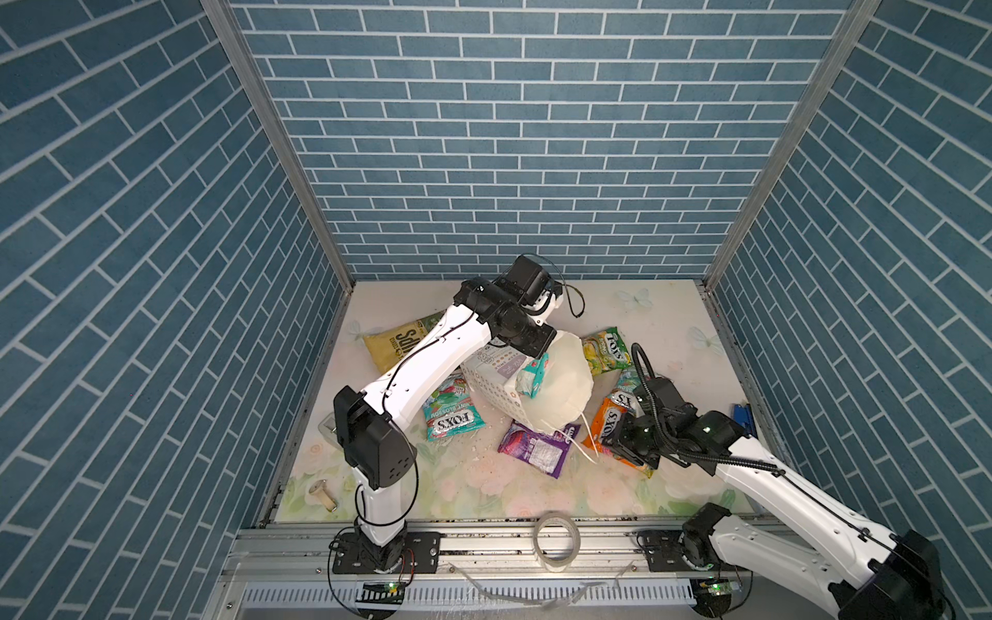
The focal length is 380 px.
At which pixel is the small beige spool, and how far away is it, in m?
(319, 489), 0.812 m
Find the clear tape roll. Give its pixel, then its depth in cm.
(555, 562), 70.8 cm
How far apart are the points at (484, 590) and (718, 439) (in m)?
0.515
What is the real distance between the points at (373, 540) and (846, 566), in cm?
64.2
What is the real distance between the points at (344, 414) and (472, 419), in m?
0.486
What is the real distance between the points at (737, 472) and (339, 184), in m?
1.068
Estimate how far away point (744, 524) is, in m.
0.621
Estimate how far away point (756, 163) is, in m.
0.963
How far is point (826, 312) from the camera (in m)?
0.809
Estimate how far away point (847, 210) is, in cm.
75.7
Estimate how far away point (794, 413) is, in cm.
90.7
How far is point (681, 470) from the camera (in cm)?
86.5
